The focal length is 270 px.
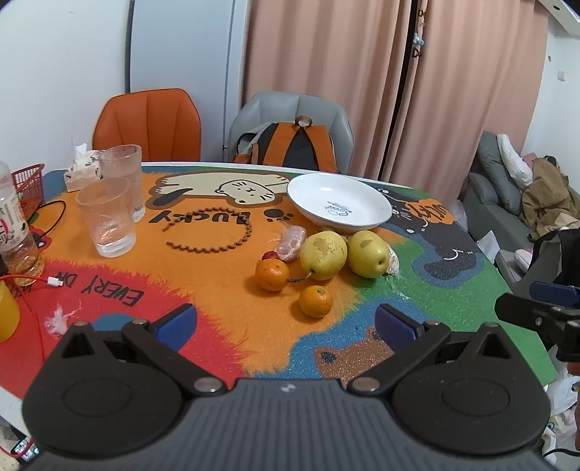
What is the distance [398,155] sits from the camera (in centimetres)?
172.5

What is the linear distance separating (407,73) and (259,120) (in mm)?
1175

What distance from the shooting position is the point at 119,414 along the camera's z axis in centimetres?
4.2

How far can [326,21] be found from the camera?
121.0 cm

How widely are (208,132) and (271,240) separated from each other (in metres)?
0.95

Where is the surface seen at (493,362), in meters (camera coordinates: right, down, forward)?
(0.061, 0.036, 0.056)

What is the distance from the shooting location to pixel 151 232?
16.11 inches

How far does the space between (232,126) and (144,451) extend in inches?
41.22

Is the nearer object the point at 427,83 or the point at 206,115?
the point at 206,115

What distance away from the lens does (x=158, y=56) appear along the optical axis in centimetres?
90.3

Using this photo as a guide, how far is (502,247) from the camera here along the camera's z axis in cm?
140.5

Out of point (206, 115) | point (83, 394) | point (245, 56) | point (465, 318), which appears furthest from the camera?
point (245, 56)

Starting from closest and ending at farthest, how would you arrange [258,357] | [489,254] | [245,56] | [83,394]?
[83,394] → [258,357] → [245,56] → [489,254]

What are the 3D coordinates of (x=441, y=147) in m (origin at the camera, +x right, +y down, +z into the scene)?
(1.156, -0.700, 1.694)

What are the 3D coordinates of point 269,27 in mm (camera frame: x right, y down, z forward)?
(-109, -1269, 1226)

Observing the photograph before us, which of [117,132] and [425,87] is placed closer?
[117,132]

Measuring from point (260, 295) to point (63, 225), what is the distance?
0.41 meters

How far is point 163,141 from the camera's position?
3.380ft

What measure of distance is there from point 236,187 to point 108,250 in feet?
1.00

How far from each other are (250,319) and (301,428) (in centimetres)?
26.9

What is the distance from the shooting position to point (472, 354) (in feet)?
0.21

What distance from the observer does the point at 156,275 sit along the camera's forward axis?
0.34 m

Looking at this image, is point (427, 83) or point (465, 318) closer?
point (465, 318)
